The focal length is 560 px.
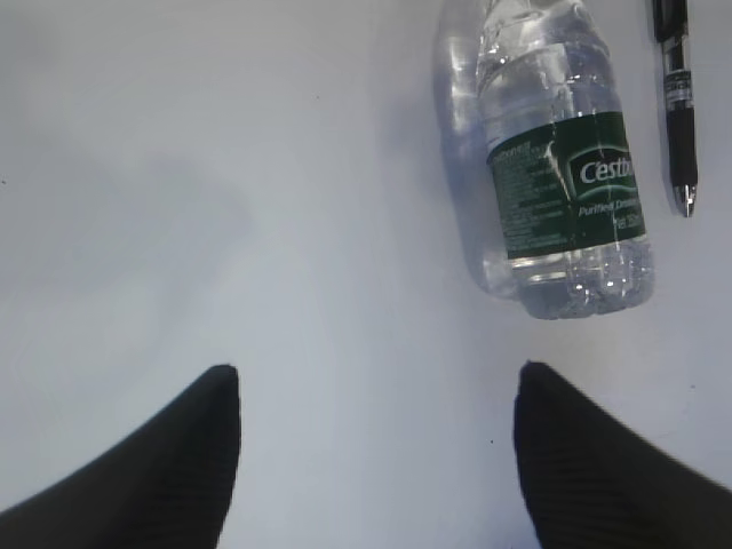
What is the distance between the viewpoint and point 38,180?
288 mm

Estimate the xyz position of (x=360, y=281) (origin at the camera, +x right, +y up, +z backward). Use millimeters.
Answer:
(-3, -13, -291)

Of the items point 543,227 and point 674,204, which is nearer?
point 543,227

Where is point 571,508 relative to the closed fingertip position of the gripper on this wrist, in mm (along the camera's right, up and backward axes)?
(31, -9, 29)

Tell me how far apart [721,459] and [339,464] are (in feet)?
0.65

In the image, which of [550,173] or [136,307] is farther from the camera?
[136,307]

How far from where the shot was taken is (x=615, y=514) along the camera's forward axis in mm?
75

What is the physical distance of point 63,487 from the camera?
0.248 ft

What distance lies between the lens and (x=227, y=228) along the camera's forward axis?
0.29 m

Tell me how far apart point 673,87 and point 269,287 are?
0.745ft

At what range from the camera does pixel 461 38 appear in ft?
0.95

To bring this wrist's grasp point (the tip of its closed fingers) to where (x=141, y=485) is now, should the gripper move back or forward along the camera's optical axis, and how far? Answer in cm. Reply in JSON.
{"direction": "back", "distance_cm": 4.5}

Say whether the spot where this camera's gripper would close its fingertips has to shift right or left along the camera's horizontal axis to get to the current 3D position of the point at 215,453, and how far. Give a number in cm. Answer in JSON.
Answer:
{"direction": "left", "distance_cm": 3.0}

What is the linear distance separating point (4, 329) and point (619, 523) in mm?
306

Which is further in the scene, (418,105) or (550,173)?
(418,105)

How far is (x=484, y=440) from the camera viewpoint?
0.29 meters

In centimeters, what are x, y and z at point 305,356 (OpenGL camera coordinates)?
(-3.1, -5.2, -29.1)

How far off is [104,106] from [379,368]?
0.635 ft

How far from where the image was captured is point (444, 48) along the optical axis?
0.29 m

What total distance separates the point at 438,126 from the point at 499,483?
0.613 ft

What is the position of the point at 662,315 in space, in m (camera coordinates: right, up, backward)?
(0.153, -0.030, -0.293)

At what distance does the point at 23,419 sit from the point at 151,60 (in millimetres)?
195

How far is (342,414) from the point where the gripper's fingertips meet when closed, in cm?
17.9

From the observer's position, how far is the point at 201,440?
9.6 centimetres

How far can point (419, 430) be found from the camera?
0.29 meters
